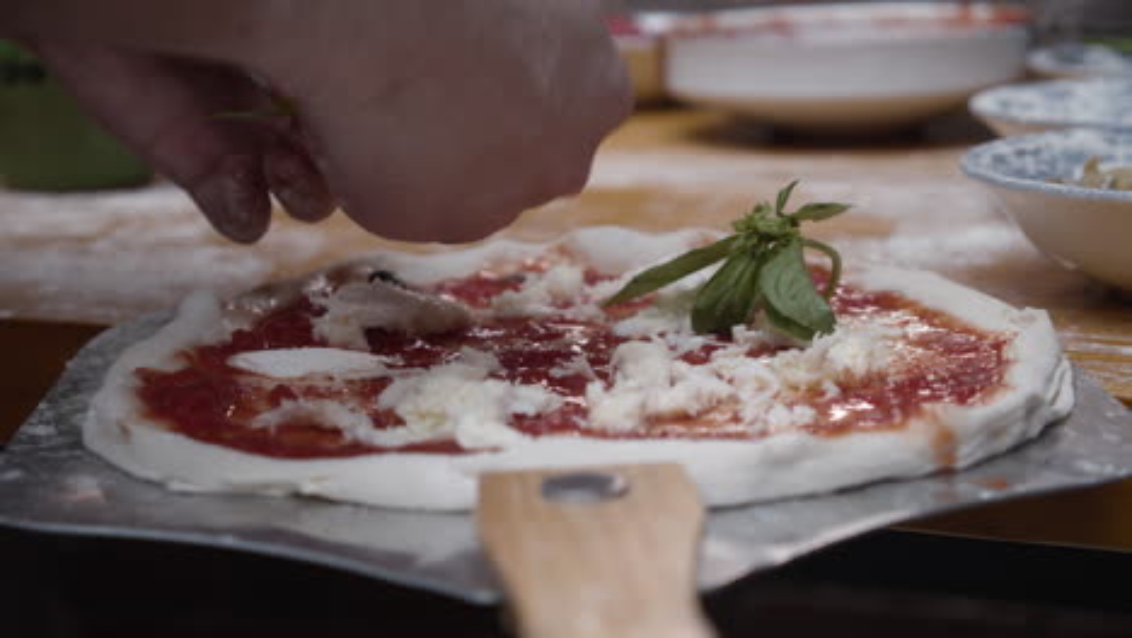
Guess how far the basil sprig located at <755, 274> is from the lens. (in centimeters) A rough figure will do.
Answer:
67 cm or so.
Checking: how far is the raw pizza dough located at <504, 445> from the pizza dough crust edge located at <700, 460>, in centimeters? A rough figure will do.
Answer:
It's about 6 cm.
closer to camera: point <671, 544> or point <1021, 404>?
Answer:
It's point <671, 544>.
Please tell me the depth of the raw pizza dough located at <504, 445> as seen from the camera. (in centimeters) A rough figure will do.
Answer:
I'd say 57 cm.
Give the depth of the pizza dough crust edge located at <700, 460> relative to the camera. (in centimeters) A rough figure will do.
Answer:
55 cm from the camera.
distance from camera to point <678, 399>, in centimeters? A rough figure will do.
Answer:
Somewhere near 59 cm.
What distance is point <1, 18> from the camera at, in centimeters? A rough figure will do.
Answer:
The depth is 57 cm.
